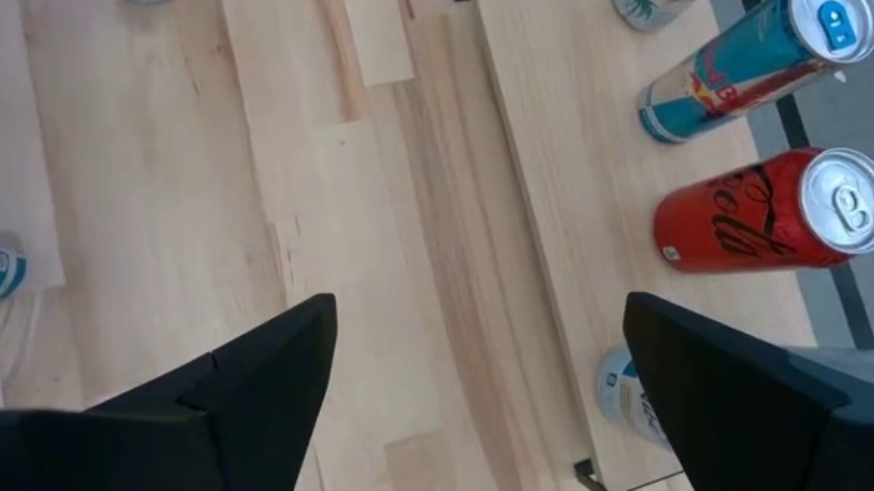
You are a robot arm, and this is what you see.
Does a rightward nudge carry the blue-topped can located at (806, 34) toward the centre or away from the centre of the image?
a: away from the centre
b: toward the centre
-> a
If the right half of the photo were blacked out, could you still see the red can located at (796, 211)?
a: no
b: yes
-> a
Shifting the gripper to the camera's left: is that moving closer to the blue-topped can located at (806, 34)?
a: yes
b: no
-> b
